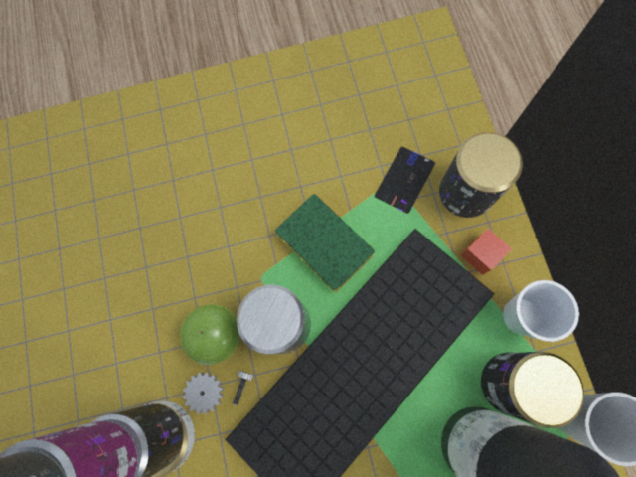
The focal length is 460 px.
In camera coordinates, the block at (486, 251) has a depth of 577 mm.
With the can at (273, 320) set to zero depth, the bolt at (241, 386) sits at 81 mm.
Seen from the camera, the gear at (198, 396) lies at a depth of 579 mm.
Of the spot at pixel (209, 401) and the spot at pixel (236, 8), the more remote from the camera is the spot at pixel (236, 8).
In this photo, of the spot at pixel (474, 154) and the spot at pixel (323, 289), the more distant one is the spot at pixel (323, 289).
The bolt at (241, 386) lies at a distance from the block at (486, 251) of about 347 mm.
